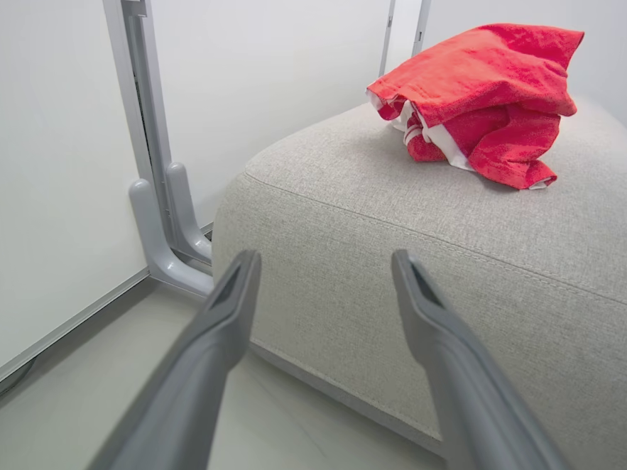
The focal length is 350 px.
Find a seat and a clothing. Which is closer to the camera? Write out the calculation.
Seat: pixel (523, 274), depth ≈ 27.8 cm
Clothing: pixel (488, 90), depth ≈ 30.9 cm
Comparison: 27.8 < 30.9
Closer to the camera: seat
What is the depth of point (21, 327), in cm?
45.0
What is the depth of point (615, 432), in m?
0.264
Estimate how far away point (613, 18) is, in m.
1.002
